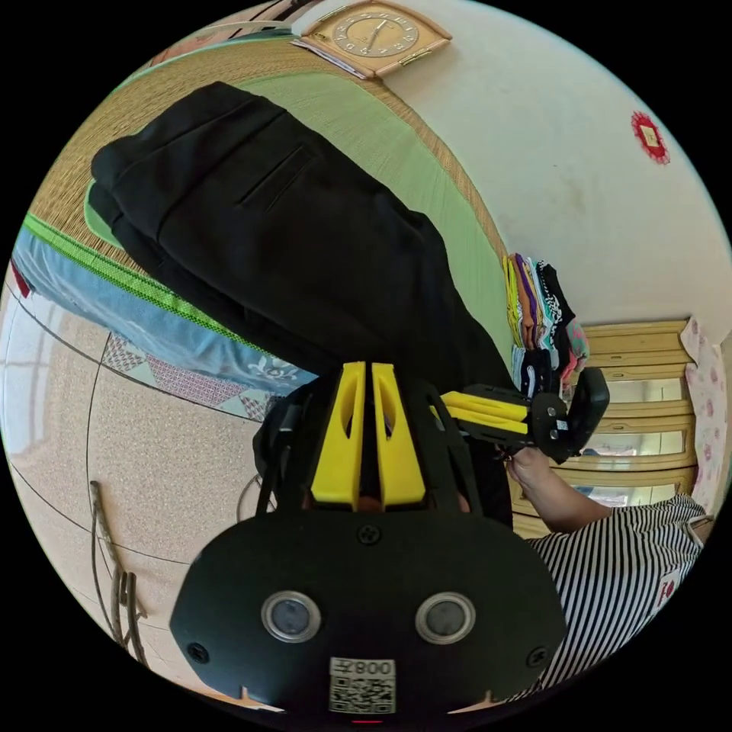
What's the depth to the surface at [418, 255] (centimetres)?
36.6cm
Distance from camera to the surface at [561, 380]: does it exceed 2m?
Nope
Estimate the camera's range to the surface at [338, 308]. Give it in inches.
10.1in
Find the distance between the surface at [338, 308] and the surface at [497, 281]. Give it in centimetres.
97.2cm
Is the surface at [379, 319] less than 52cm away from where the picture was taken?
Yep
